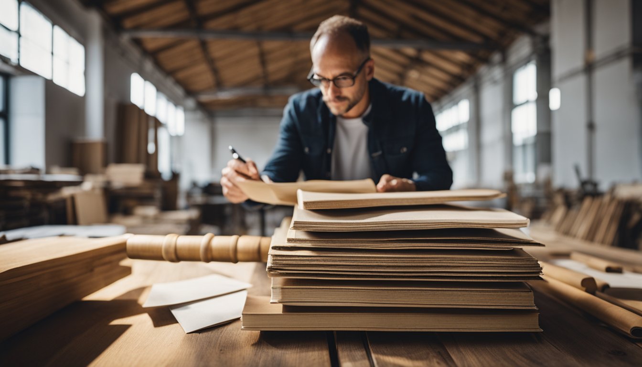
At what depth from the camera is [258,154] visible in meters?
16.1

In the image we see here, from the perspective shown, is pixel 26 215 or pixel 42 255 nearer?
pixel 42 255

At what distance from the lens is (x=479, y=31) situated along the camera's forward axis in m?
8.60

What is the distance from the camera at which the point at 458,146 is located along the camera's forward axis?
12281 mm

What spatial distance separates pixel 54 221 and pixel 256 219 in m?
6.79

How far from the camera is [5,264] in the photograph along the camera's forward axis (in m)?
0.48

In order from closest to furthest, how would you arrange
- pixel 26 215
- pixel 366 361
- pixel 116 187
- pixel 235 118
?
pixel 366 361 → pixel 26 215 → pixel 116 187 → pixel 235 118

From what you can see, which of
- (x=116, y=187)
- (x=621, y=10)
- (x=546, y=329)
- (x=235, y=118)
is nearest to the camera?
(x=546, y=329)

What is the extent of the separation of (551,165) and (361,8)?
19.8 feet

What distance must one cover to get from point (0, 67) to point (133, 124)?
300 cm

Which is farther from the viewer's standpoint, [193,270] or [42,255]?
[193,270]

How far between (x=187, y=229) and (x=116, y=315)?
4683mm

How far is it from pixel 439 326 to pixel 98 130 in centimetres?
758

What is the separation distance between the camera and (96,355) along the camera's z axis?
17.0 inches

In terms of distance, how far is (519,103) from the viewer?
8.84m

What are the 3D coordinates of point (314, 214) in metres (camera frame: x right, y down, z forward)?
(-0.01, 0.05, 0.52)

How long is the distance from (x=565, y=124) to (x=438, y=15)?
3726 mm

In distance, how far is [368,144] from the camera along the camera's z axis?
1.46 metres

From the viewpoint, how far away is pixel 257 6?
7.76 meters

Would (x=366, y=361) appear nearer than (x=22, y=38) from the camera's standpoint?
Yes

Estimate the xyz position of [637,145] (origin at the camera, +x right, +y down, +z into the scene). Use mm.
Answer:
(4696, -556, 5148)

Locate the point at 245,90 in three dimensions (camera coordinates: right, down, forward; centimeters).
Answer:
(-277, -342, 1278)

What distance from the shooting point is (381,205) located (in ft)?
1.77
